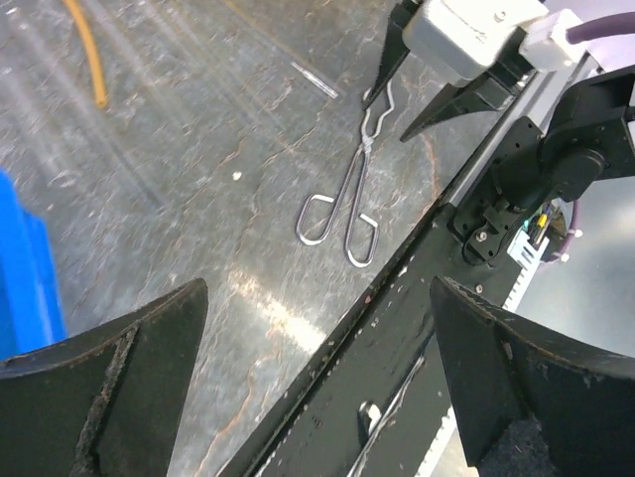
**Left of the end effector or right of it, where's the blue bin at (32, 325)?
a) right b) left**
b

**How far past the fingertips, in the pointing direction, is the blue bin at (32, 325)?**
0.6 cm

